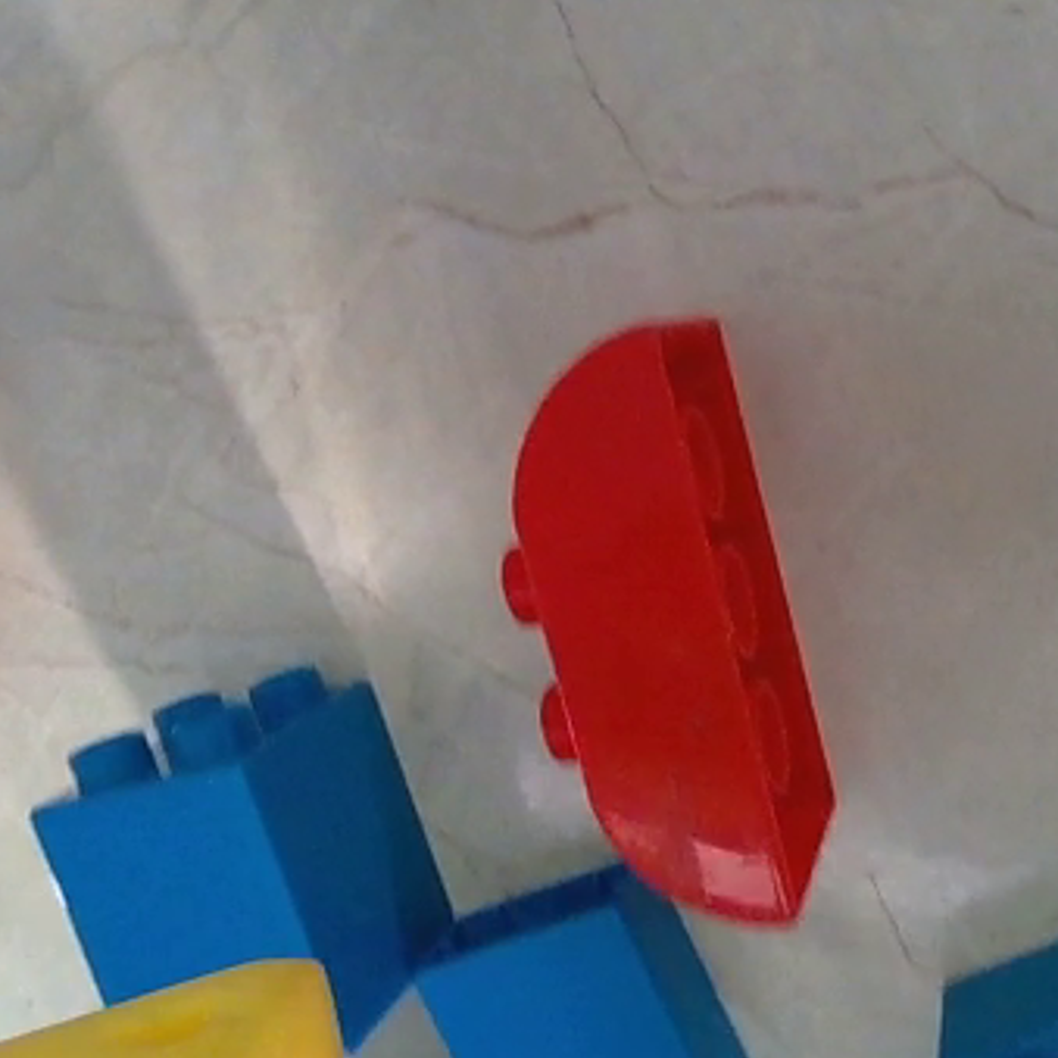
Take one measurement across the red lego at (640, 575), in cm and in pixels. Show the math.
True size ≈ 6.0 cm
Edge pixels: (587, 356), (724, 913)
Apparent size = √((724 - 587)² + (913 - 356)²) = 574 px
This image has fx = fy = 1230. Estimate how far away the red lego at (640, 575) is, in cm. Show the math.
Distance from the camera = focal length × true size / apparent size = 1230 × 6.0 / 574 = 12.9 cm
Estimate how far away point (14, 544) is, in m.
0.177
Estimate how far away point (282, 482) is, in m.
0.165
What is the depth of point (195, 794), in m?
0.141
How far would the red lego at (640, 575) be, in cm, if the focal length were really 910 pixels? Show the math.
Distance from the camera = focal length × true size / apparent size = 910 × 6.0 / 574 = 9.5 cm
